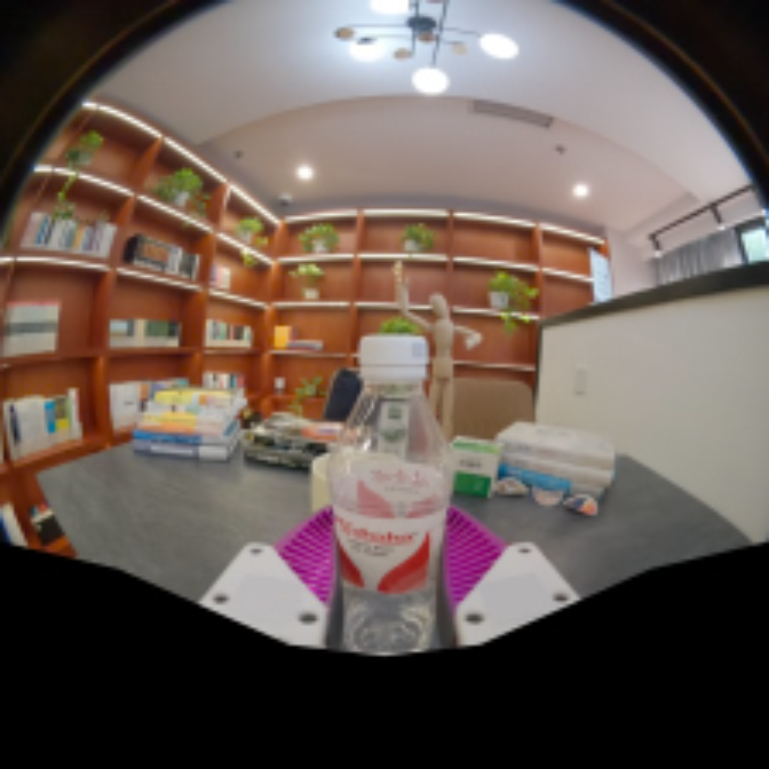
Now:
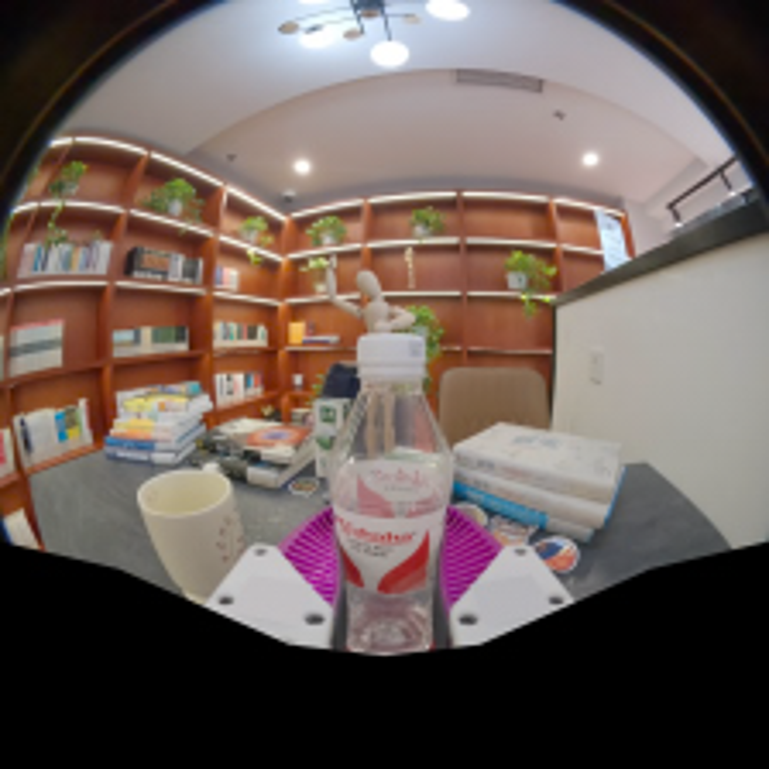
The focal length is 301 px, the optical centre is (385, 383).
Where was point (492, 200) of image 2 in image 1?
[481, 222]
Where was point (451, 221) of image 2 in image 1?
[440, 239]
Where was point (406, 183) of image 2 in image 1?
[401, 199]
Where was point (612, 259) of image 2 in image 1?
[601, 287]
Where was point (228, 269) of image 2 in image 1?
[221, 267]
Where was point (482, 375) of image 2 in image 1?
[480, 385]
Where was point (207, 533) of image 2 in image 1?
hidden
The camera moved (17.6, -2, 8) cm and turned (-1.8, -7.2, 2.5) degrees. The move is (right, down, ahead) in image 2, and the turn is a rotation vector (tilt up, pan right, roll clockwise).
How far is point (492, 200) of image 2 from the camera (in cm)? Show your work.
Match in image 1: (481, 222)
Lens distortion: too large to triangulate
Depth: about 206.4 cm
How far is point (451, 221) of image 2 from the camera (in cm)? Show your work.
Match in image 1: (440, 239)
Lens distortion: too large to triangulate
Depth: about 222.2 cm
